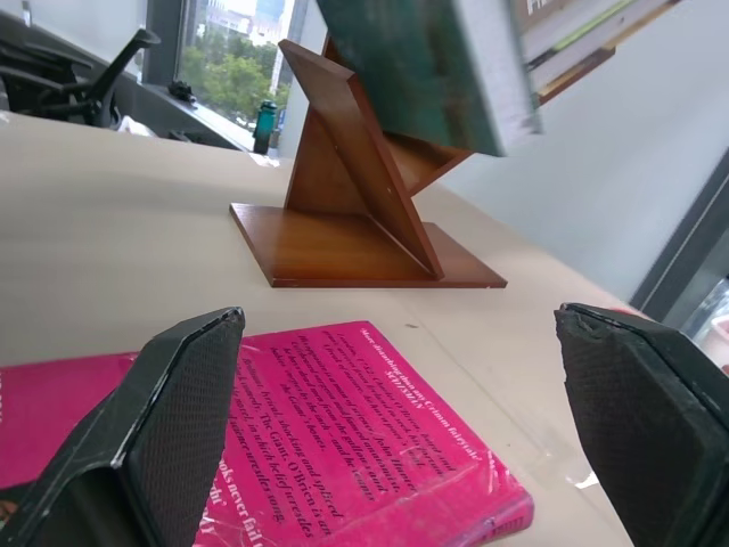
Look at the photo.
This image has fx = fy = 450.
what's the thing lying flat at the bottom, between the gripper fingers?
a pink book

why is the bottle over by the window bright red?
The bottle by the window isn't red, it's teal.

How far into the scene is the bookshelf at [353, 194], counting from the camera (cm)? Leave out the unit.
53.9

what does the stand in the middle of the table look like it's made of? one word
Wood

